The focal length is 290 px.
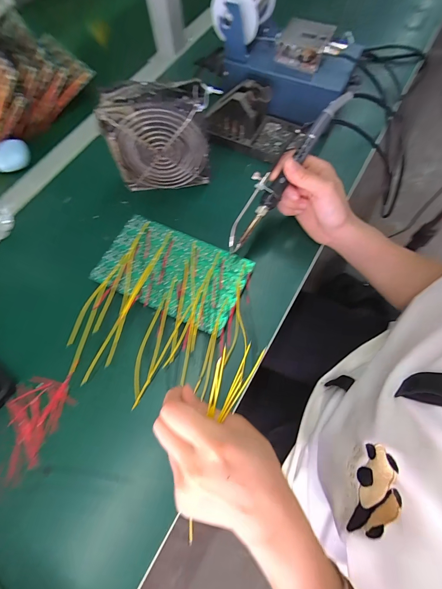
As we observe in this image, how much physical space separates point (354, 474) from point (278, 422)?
0.176m

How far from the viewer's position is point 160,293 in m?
0.338

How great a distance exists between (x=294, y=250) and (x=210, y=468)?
0.284m

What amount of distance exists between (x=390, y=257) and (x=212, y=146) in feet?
0.994

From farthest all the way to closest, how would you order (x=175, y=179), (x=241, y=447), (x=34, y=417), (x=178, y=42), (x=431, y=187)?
1. (x=431, y=187)
2. (x=178, y=42)
3. (x=175, y=179)
4. (x=34, y=417)
5. (x=241, y=447)

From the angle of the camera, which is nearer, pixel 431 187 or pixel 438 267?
pixel 438 267

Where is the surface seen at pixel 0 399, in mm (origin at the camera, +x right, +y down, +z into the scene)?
(-235, 112, 305)

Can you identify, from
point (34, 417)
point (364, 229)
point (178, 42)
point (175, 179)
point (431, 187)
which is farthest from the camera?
point (431, 187)

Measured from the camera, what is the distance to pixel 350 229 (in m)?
0.332

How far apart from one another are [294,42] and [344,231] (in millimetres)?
298

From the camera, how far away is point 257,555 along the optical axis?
212 millimetres

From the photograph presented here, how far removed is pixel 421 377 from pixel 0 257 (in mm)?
509

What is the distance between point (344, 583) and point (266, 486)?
4.73 inches

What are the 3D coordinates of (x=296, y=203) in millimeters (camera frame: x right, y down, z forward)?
(92, -111, 348)

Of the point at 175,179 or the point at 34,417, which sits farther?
the point at 175,179

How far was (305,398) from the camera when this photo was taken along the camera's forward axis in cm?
44.4

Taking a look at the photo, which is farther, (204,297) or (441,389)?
(204,297)

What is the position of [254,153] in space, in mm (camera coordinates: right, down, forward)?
(50, -211, 429)

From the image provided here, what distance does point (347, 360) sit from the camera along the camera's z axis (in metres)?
0.423

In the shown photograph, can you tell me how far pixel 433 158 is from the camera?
1449mm

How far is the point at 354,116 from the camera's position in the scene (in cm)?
46.5

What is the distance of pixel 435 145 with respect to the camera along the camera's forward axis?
1360 millimetres

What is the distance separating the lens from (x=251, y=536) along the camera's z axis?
0.688ft
